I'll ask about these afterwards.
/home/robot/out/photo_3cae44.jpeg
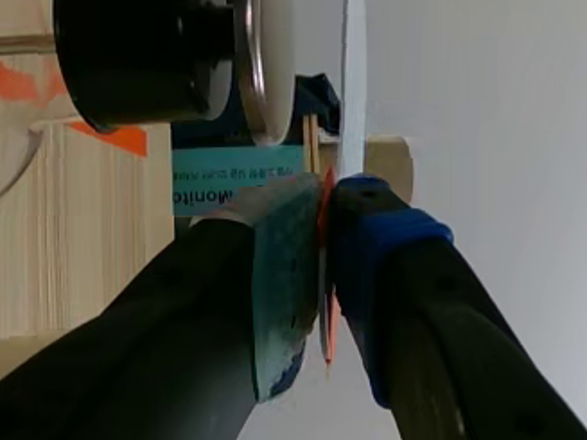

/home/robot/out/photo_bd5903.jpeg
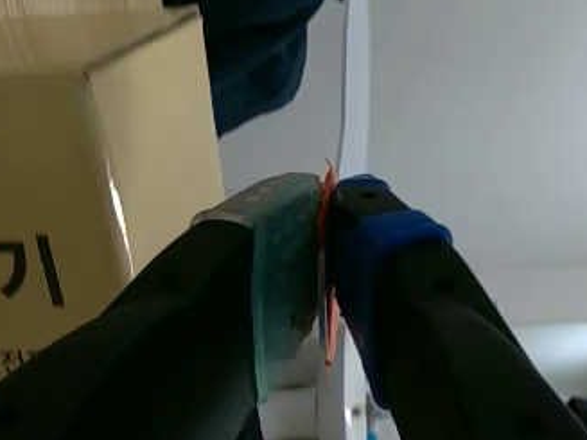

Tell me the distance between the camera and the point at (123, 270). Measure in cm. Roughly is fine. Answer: About 18 centimetres
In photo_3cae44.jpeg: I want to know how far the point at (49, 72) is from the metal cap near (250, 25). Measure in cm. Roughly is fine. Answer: About 5 centimetres
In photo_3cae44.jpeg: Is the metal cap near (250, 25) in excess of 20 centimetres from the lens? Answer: No
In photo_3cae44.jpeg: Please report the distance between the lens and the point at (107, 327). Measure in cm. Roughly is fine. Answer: About 8 centimetres
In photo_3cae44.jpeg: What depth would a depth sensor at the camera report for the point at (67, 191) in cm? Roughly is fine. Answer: About 43 centimetres
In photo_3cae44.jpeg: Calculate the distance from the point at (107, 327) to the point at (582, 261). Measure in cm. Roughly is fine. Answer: About 135 centimetres
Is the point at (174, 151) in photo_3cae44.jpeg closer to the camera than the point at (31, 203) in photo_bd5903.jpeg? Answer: No
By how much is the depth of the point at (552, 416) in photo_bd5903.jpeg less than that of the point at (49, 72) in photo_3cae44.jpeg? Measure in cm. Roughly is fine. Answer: 10 centimetres
